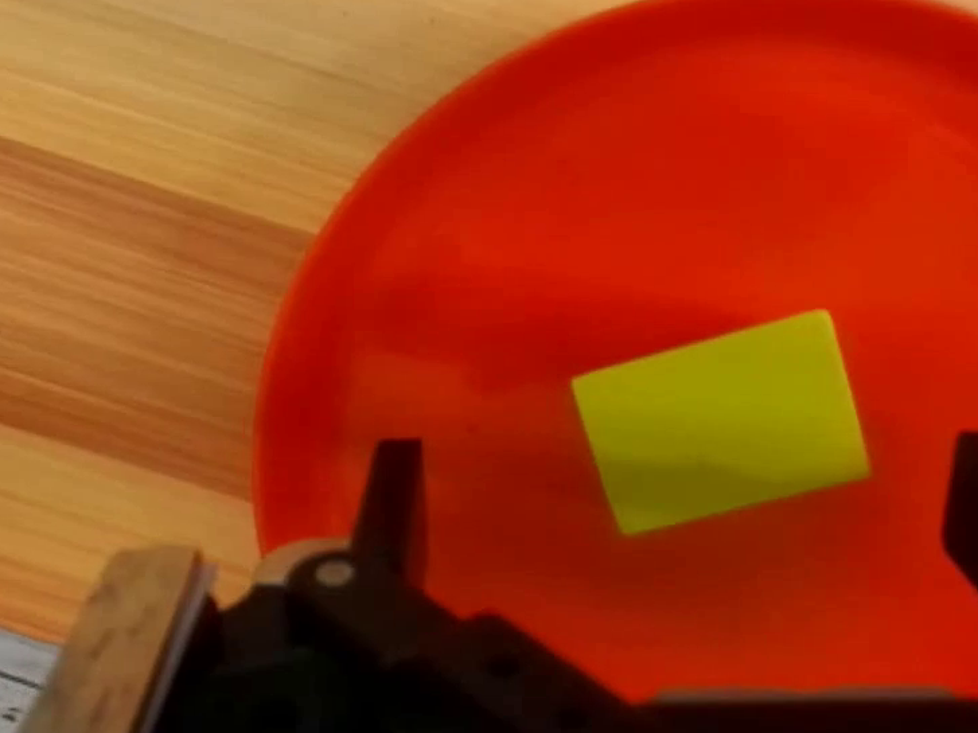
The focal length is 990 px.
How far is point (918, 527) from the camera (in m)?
0.204
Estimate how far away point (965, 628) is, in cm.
20.7
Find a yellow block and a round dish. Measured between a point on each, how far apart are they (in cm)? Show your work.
Yellow block: at (721, 422), depth ≈ 18.6 cm
Round dish: at (807, 188), depth ≈ 18.7 cm
Offset in the image plane ≈ 4.7 cm
Depth offset = 18.7 − 18.6 = 0.1 cm
Total distance = √(offset in the image plane² + depth offset²) = √(4.7² + 0.1²) = 4.7 cm
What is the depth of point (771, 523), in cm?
20.8
